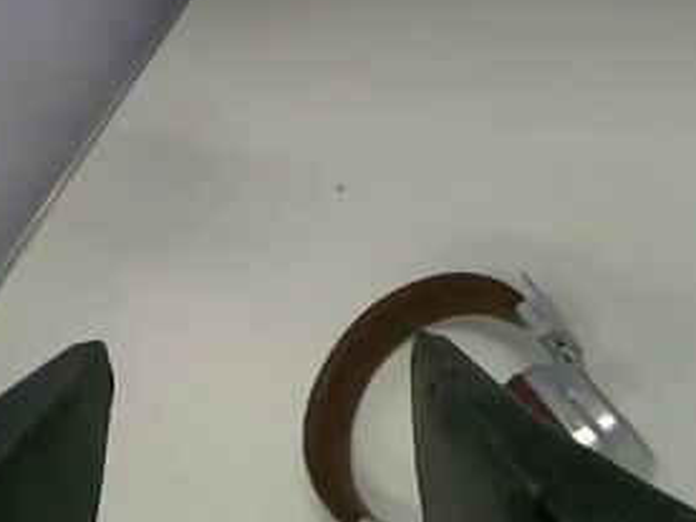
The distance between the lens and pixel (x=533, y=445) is 10.1 centimetres.
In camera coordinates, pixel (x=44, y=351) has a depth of 73.1 centimetres.
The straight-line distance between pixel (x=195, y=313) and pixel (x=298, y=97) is 18.4 centimetres.
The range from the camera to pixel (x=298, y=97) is 73.9 centimetres.
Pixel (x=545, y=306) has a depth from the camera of 50.3 centimetres.
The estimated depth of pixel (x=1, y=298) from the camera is 79.5 centimetres.
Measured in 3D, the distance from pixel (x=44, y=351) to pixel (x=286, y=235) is 21.2 centimetres.
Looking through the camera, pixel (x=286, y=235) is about 66.8 centimetres away.
